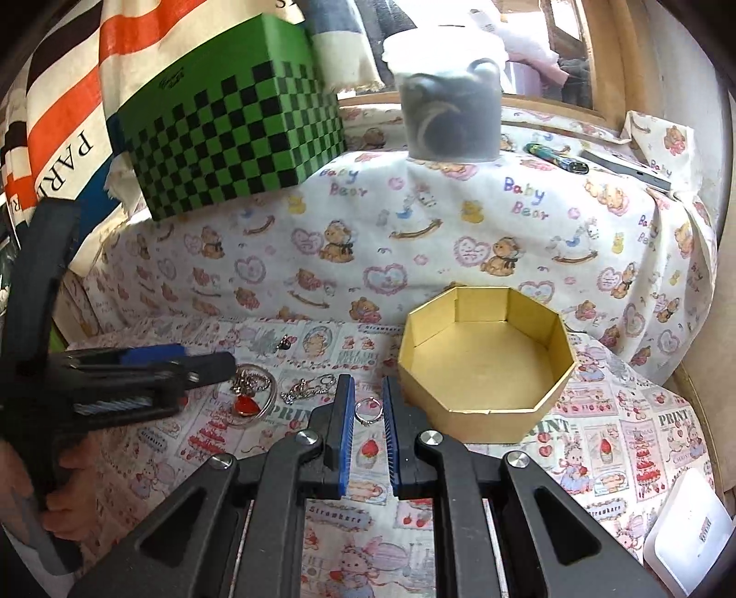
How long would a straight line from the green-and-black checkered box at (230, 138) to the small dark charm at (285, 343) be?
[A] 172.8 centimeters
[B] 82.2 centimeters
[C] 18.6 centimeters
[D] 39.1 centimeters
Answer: [C] 18.6 centimeters
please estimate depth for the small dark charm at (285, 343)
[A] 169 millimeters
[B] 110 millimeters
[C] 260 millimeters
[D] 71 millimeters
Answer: [C] 260 millimeters
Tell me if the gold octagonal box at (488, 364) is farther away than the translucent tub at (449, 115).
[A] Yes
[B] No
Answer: [A] Yes
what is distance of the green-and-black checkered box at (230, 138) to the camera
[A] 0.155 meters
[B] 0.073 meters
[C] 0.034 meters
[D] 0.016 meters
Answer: [A] 0.155 meters
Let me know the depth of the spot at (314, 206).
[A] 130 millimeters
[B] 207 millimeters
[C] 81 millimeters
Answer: [B] 207 millimeters
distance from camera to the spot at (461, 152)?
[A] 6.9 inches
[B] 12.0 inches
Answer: [A] 6.9 inches
